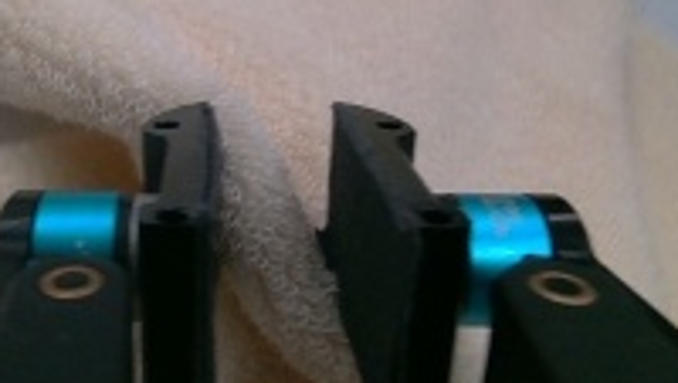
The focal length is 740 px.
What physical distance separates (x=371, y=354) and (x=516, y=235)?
0.87 inches

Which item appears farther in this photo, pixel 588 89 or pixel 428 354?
pixel 588 89

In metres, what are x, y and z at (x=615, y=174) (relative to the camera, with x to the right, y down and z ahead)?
(0.071, -0.005, 0.211)

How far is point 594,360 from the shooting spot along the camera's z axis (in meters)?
0.068

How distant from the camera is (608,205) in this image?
20.5 cm

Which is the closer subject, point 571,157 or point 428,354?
point 428,354

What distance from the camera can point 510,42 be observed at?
0.217 meters

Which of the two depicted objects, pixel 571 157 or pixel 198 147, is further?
pixel 571 157

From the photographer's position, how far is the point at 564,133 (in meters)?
0.209

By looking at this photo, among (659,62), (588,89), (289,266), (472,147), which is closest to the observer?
(289,266)

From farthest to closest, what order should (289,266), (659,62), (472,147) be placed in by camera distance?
(659,62) > (472,147) > (289,266)

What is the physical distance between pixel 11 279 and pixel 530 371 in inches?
1.99

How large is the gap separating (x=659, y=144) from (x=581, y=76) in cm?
3.0

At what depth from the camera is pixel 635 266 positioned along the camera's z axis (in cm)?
19.8

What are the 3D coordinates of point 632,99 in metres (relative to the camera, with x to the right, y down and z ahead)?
(0.084, -0.028, 0.233)

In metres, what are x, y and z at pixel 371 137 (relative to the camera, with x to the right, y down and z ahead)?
(0.004, -0.007, 0.102)

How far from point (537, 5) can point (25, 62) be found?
157 millimetres

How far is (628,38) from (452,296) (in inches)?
7.37

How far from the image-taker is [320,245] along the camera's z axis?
116 millimetres

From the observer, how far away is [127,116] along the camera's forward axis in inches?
4.77

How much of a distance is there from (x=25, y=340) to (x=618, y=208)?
0.175m

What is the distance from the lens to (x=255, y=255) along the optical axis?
10.8 centimetres

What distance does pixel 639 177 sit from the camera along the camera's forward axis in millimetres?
217
